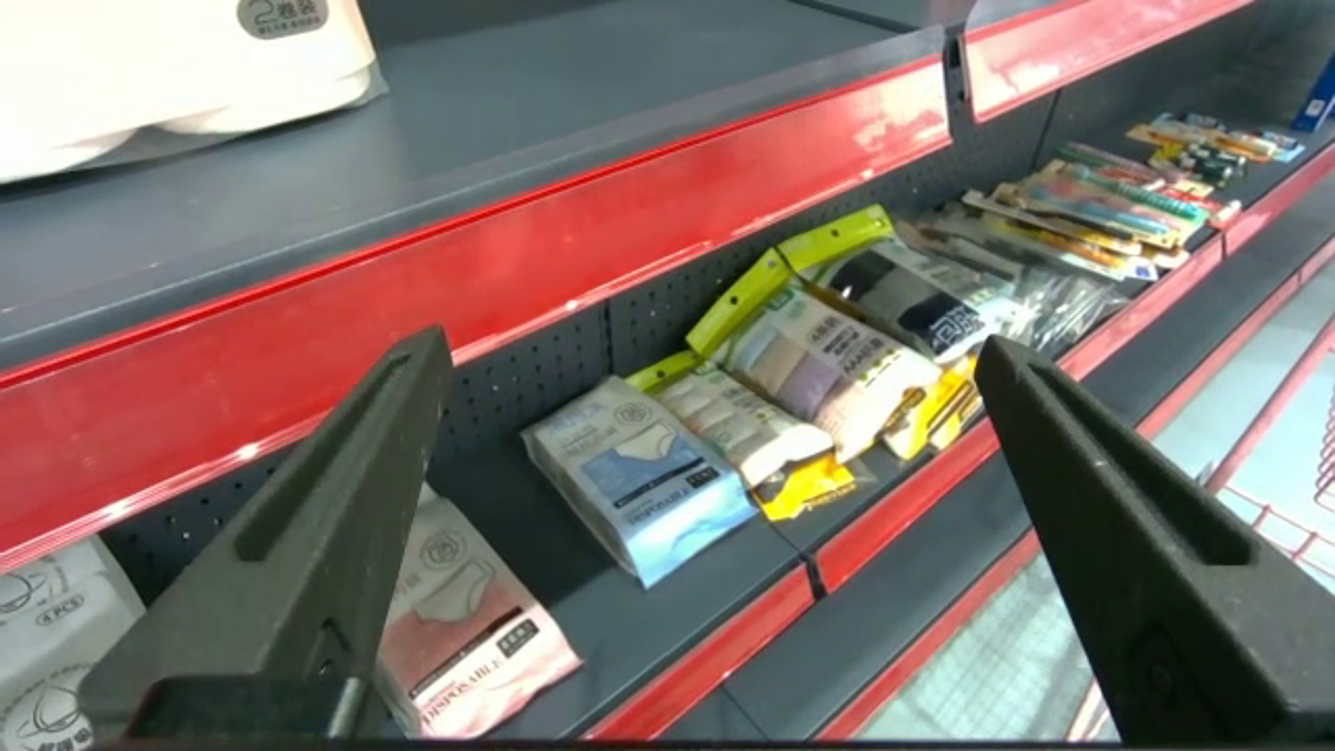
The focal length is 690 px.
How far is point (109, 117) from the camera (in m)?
0.207
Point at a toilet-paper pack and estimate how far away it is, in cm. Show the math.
Pixel: (641, 476)
Endpoints: (584, 518), (689, 430)
Apparent size = √((689 − 584)² + (518 − 430)²) = 137 px
Physical size ≈ 12.8 cm
Distance from the camera = focal length × physical size ÷ apparent size = 690 × 12.8 ÷ 137 = 64.5 cm
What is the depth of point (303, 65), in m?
0.231
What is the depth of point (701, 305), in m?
0.803
